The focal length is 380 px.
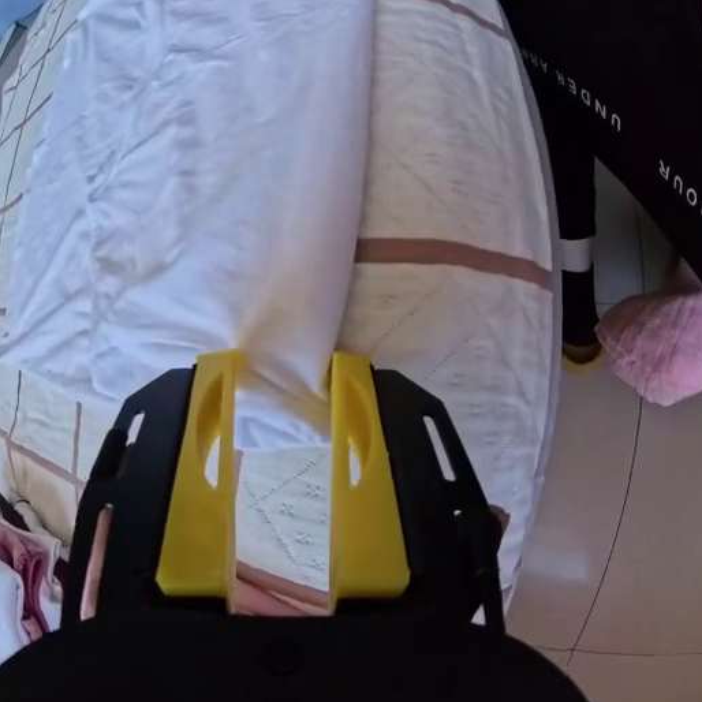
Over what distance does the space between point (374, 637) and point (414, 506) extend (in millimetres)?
32

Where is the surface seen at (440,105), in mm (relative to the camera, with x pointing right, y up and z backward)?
(60, 145, -205)

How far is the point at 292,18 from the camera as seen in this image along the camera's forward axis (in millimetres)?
220

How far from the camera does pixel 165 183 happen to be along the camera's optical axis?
0.25m

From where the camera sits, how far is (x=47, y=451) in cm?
35.0

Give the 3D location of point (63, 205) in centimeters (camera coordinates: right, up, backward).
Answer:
(-34.0, 18.5, -35.8)

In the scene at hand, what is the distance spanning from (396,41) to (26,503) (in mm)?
666

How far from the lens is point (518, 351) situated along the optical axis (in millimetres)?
214

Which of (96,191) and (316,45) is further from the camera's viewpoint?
(96,191)

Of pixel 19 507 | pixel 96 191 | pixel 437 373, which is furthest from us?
pixel 19 507

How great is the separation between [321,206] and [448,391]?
120 millimetres

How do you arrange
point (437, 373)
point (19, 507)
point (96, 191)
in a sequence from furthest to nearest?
1. point (19, 507)
2. point (96, 191)
3. point (437, 373)

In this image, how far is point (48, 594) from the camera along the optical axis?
27.1cm

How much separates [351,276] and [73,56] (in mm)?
673

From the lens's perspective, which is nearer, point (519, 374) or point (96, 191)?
point (519, 374)

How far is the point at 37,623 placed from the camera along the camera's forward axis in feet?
0.83

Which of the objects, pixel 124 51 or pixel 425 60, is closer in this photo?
pixel 425 60

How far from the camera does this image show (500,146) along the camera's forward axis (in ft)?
0.72

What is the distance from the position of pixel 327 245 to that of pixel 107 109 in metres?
0.35

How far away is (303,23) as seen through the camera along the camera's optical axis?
0.716 ft

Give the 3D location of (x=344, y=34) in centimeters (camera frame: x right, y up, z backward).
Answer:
(0.8, 21.3, -21.0)

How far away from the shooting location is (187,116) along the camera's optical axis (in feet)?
0.82
